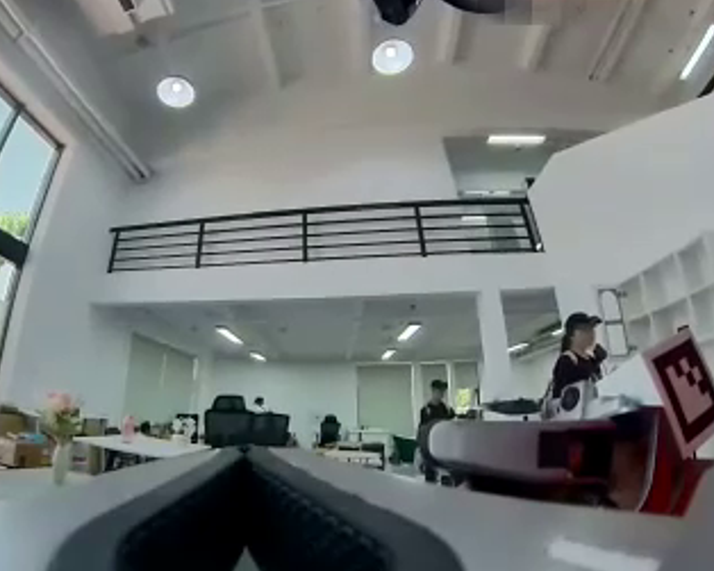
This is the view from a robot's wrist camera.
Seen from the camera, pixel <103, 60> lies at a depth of 12.3 feet.
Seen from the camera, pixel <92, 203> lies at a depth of 13.2 feet.
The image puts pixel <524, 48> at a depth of 17.9 feet.
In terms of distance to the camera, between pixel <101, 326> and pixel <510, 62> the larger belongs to pixel <510, 62>.
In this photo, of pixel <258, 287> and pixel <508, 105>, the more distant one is pixel <508, 105>.
